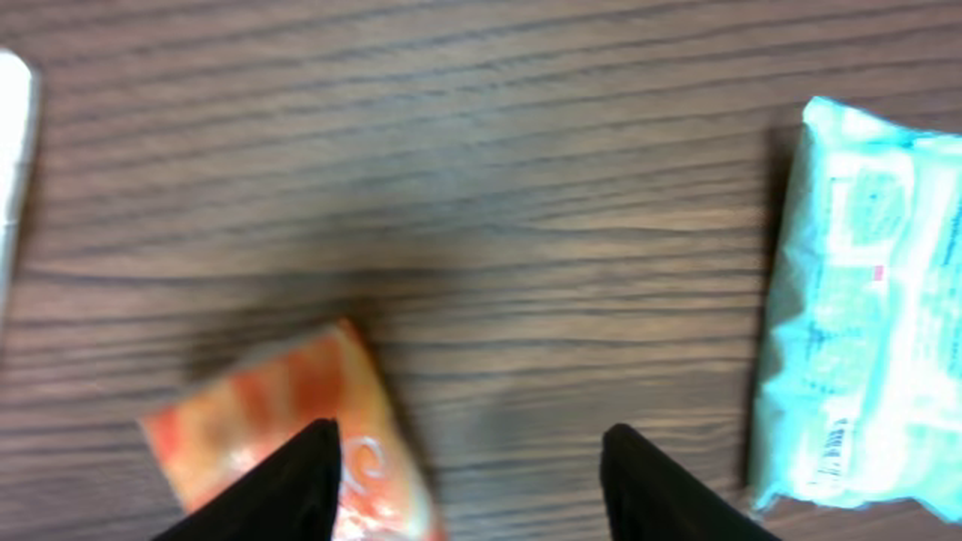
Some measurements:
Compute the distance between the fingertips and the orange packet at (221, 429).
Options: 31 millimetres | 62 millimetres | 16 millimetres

62 millimetres

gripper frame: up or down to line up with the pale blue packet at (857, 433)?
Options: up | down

down

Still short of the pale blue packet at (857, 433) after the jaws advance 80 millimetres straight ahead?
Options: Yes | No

No

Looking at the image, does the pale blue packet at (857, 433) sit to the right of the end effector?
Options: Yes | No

Yes

